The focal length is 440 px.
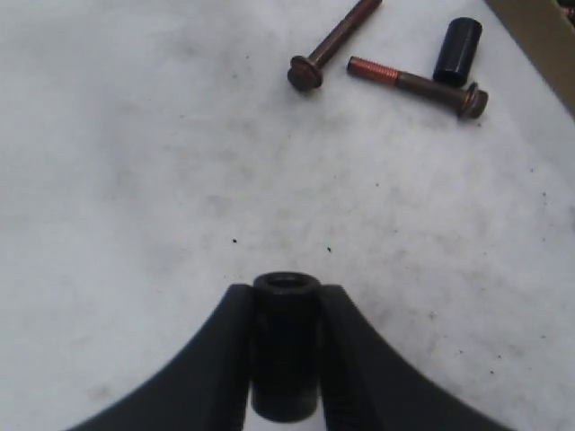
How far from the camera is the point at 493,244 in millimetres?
223

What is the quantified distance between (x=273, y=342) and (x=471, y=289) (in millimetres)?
146

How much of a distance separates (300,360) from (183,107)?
155 millimetres

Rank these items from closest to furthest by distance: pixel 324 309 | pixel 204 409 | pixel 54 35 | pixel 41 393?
pixel 204 409
pixel 324 309
pixel 41 393
pixel 54 35

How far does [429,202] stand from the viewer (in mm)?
224

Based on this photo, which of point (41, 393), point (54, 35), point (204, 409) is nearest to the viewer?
point (204, 409)

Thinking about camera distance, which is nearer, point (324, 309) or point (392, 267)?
point (324, 309)

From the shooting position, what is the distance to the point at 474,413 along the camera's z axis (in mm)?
65

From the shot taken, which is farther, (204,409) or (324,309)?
(324,309)

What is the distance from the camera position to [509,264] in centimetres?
22.2

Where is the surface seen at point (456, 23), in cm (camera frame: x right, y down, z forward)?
(8.7, -8.8, 22.5)

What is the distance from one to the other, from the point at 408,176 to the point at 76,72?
0.579ft

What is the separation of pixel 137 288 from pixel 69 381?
50 millimetres

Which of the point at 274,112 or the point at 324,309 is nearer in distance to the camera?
the point at 324,309

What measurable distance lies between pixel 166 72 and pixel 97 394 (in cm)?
15.8

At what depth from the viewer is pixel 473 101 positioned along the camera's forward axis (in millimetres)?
221

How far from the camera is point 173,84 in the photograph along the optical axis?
0.226m

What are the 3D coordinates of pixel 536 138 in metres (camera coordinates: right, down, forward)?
(0.131, -0.030, 0.232)

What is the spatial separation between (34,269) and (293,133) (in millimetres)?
141

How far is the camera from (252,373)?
0.365 ft

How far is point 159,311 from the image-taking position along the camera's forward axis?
210 millimetres

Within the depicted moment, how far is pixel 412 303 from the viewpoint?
0.710 feet

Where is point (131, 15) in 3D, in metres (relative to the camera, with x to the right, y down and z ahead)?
(-0.080, -0.094, 0.230)
